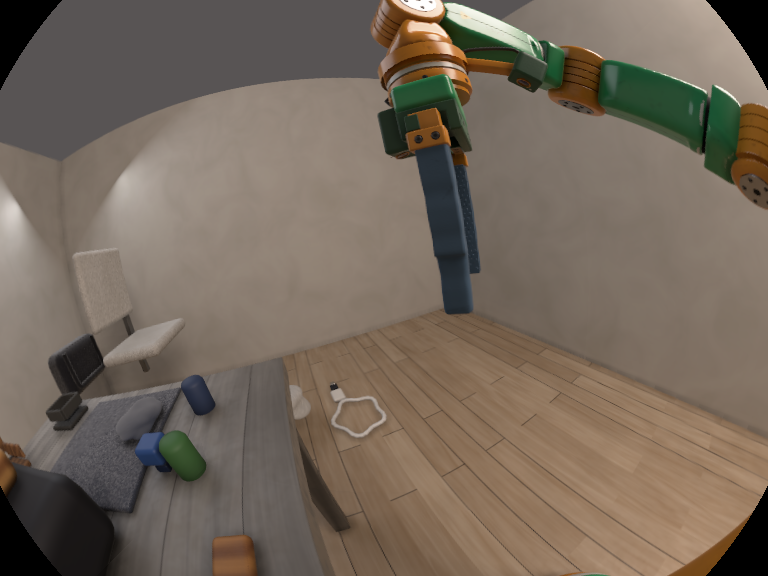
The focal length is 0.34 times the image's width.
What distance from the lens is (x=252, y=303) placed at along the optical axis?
201.7 cm

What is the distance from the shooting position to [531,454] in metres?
0.859

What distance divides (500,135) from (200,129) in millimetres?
2434

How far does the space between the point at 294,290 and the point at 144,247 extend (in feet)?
4.776

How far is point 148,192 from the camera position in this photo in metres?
1.455

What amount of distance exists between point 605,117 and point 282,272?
253.4cm

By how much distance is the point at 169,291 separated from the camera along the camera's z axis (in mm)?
1695

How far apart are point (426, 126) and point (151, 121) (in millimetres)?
2760

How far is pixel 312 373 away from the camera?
1870mm

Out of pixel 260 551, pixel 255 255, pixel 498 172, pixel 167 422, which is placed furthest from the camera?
pixel 255 255

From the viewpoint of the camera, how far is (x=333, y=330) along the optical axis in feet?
7.694

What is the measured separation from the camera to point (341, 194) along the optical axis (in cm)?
214.1

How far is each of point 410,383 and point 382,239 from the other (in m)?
1.323

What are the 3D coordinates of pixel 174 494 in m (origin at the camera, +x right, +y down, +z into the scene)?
(-0.286, 0.282, 0.190)

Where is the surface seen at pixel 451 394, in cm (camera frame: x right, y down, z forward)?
(39.8, 62.8, 141.3)

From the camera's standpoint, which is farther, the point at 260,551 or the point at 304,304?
the point at 304,304

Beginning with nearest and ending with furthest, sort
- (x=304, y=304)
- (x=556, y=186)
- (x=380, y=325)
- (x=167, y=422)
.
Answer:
(x=167, y=422) → (x=556, y=186) → (x=304, y=304) → (x=380, y=325)

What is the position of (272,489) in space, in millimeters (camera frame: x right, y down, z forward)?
(-137, 247, 231)

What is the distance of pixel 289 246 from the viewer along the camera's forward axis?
2058 millimetres

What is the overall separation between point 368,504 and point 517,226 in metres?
1.933

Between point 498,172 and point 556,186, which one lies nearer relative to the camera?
point 556,186

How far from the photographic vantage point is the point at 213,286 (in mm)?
1857

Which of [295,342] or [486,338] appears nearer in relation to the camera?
[486,338]
